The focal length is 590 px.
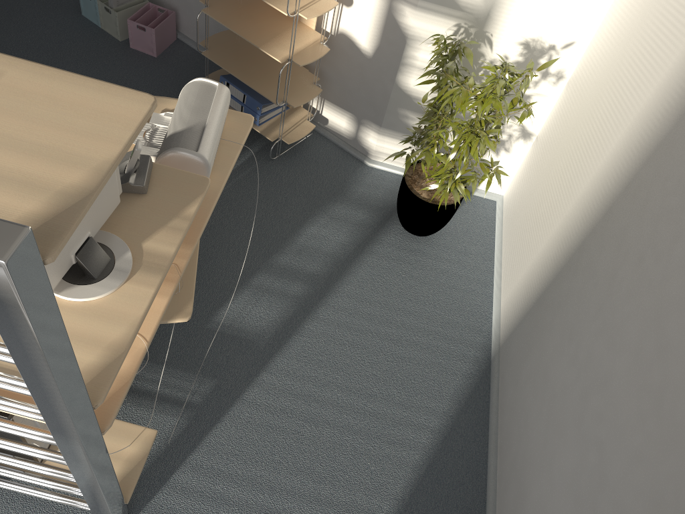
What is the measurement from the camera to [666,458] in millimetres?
1392

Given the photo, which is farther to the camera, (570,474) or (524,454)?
(524,454)

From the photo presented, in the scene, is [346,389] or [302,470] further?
[346,389]

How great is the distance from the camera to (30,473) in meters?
1.83

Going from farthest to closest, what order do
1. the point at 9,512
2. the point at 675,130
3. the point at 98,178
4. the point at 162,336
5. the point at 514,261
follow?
1. the point at 514,261
2. the point at 162,336
3. the point at 9,512
4. the point at 675,130
5. the point at 98,178

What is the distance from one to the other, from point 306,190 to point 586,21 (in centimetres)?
157

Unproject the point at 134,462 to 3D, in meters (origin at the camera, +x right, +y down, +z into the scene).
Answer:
(-0.73, 0.72, 2.08)

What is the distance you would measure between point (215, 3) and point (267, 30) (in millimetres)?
333

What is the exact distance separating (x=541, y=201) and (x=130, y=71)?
99.0 inches

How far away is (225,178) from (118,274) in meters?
0.66

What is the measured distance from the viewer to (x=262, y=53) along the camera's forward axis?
3.30 meters

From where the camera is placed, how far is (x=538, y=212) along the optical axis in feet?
9.08

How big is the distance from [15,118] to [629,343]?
1630 mm

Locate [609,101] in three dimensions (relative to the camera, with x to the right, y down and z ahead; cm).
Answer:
(103, -60, 230)

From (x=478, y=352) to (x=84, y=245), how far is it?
1859 millimetres

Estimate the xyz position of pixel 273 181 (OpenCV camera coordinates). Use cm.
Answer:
(-38, -42, 324)

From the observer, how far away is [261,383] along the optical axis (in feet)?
8.20

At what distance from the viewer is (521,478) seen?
2.17m

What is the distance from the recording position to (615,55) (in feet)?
7.73

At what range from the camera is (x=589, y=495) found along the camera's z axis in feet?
5.51

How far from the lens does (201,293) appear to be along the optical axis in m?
2.72

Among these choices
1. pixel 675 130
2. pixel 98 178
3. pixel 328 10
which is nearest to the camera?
pixel 98 178
